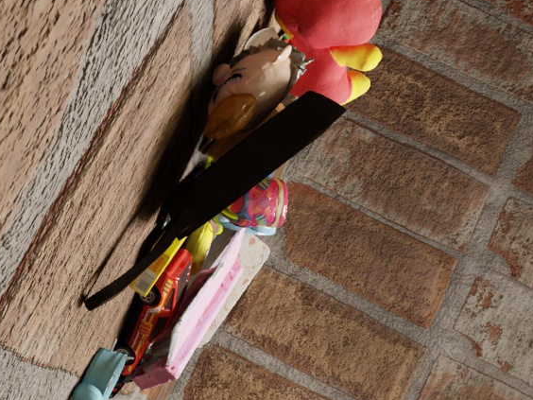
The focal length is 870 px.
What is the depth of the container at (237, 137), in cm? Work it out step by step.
Opposite edges: (201, 152), (285, 106)
True span ≈ 11.7 cm
Span in pixels = sqrt((285 - 201)^2 + (152 - 106)^2) = 96 px
Depth = focal length * true span / span in pixels = 870 * 11.7 / 96 = 106.0 cm
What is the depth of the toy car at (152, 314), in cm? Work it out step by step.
Opposite edges: (192, 264), (122, 369)
True span ≈ 17.0 cm
Span in pixels = sqrt((192 - 122)^2 + (369 - 264)^2) = 126 px
Depth = focal length * true span / span in pixels = 870 * 17.0 / 126 = 117.4 cm
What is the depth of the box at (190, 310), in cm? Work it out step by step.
Opposite edges: (245, 228), (147, 389)
True span ≈ 26.9 cm
Span in pixels = sqrt((245 - 147)^2 + (389 - 228)^2) = 188 px
Depth = focal length * true span / span in pixels = 870 * 26.9 / 188 = 124.5 cm
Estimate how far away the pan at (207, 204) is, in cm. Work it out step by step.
Opposite edges: (82, 301), (338, 102)
True span ≈ 33.6 cm
Span in pixels = sqrt((338 - 82)^2 + (301 - 102)^2) = 324 px
Depth = focal length * true span / span in pixels = 870 * 33.6 / 324 = 90.2 cm
